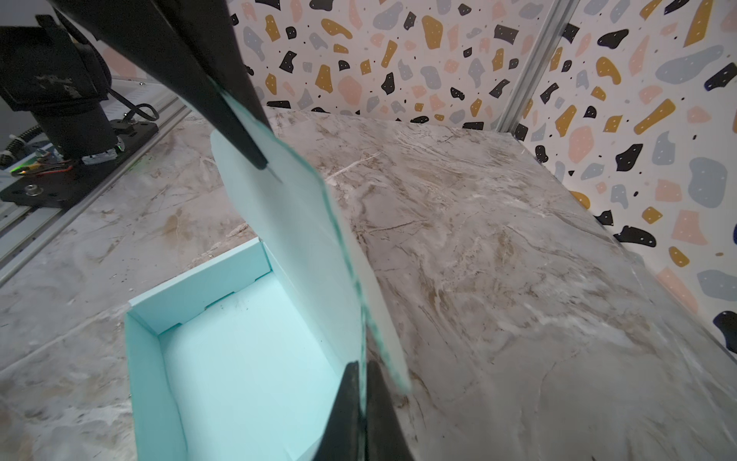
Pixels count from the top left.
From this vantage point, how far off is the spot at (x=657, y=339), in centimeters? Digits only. 27.3
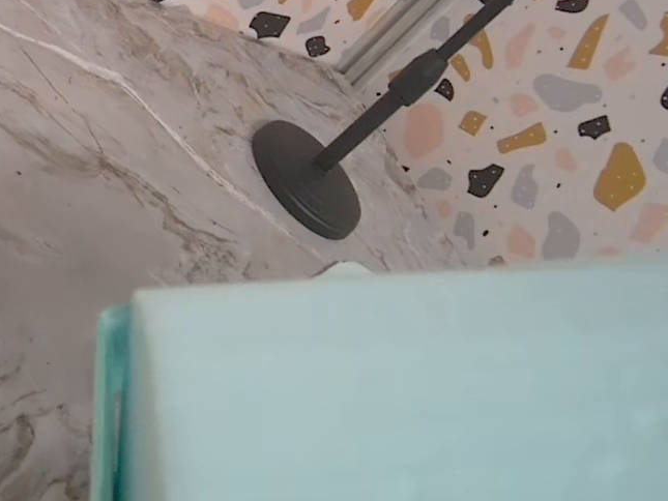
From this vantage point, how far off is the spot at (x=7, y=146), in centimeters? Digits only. 37.7
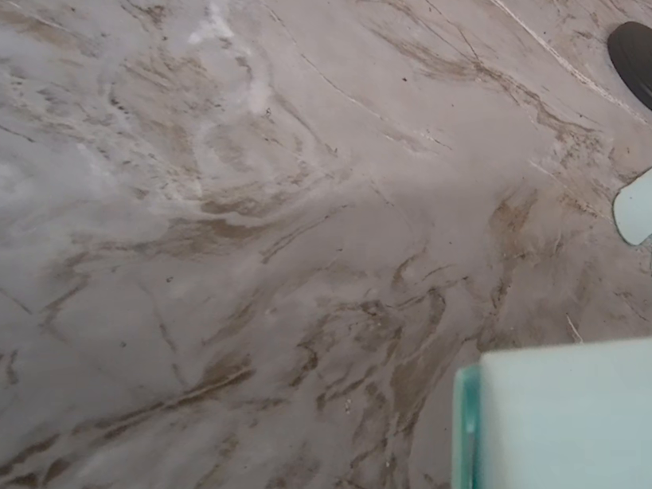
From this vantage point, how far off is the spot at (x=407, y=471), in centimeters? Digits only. 22.3
